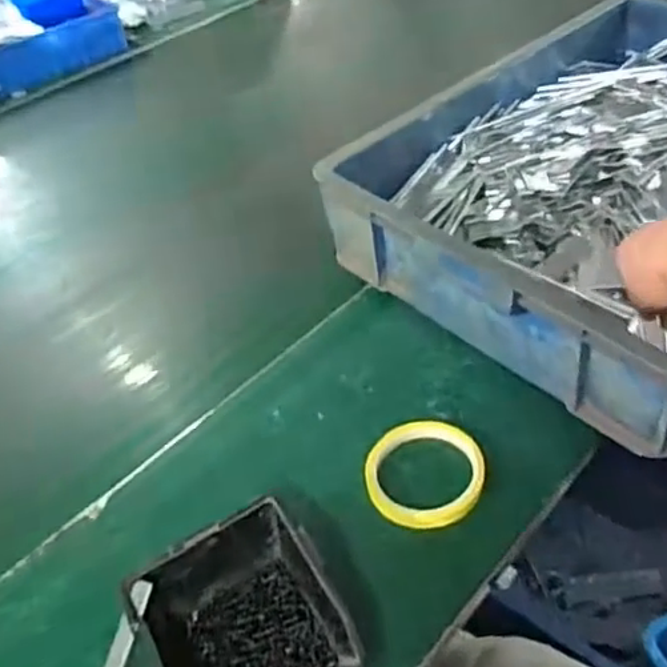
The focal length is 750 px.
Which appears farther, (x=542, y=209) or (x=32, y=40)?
(x=32, y=40)

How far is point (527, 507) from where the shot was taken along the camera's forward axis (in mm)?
618

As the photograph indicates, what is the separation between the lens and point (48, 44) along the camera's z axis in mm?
1299

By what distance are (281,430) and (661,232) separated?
0.37 metres

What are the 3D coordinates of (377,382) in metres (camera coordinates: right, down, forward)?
(0.043, 0.044, 0.724)

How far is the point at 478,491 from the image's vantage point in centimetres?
62.2

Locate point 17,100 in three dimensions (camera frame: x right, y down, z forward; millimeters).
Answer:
(-544, -406, 1303)

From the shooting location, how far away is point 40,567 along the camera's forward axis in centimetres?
64.3

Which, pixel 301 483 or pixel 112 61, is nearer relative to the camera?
pixel 301 483

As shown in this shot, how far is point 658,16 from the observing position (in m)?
0.93

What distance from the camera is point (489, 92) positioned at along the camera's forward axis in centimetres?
87.8

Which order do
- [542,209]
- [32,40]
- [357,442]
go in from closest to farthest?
[357,442] → [542,209] → [32,40]

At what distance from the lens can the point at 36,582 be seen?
63.5 centimetres

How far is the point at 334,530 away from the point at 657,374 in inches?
10.95

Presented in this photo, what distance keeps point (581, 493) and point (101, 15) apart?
117.6cm

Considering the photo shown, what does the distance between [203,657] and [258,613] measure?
0.04 meters

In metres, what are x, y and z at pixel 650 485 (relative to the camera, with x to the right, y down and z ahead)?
(0.495, 0.232, 1.188)

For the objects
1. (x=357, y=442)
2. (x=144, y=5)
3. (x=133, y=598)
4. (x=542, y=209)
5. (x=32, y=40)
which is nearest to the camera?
(x=133, y=598)

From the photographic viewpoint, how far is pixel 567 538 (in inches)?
47.94

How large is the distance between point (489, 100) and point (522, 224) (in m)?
0.19

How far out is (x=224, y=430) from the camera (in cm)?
70.9

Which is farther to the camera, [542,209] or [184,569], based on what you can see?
[542,209]

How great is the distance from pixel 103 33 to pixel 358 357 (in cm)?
93.6
